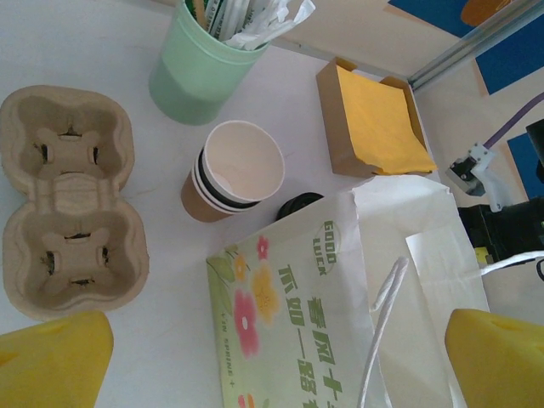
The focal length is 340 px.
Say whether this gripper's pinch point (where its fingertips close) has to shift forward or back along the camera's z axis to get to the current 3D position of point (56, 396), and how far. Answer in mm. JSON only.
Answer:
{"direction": "back", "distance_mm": 21}

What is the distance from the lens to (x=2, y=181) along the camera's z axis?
1.092 feet

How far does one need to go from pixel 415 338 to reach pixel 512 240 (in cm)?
15.1

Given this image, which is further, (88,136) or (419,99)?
(419,99)

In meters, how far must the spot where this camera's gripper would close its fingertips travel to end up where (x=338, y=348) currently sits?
0.124

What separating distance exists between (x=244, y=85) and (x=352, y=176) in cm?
24.6

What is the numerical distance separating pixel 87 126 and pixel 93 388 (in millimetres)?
320

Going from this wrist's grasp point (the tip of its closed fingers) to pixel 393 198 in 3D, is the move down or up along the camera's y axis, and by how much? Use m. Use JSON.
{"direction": "up", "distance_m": 0.039}

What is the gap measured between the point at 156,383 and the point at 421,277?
0.941ft

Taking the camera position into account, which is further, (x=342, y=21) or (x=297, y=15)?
(x=342, y=21)

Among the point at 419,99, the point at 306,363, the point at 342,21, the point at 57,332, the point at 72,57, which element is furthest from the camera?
the point at 419,99

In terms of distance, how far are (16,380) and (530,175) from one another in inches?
33.25

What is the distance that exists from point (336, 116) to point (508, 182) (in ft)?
1.397

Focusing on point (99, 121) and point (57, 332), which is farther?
point (99, 121)

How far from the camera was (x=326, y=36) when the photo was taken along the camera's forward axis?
672mm

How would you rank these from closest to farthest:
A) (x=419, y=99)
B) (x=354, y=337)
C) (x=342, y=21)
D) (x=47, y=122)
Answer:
(x=354, y=337) < (x=47, y=122) < (x=342, y=21) < (x=419, y=99)

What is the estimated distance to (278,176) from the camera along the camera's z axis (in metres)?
0.354

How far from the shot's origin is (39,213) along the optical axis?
0.280 meters

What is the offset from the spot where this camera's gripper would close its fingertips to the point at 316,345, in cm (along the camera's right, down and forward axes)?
(2.7, 5.9, 12.6)

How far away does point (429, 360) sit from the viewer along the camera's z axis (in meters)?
0.272

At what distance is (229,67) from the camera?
0.364 m

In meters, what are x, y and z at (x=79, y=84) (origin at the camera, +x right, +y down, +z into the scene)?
(-0.235, -0.145, 0.402)

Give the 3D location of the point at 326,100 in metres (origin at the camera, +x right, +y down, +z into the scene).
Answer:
(0.099, -0.187, 0.608)

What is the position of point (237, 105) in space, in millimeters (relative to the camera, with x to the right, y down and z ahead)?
(-54, -152, 520)

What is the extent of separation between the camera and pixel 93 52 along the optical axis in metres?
0.424

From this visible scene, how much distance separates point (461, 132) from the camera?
2.589 ft

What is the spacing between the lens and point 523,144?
684 mm
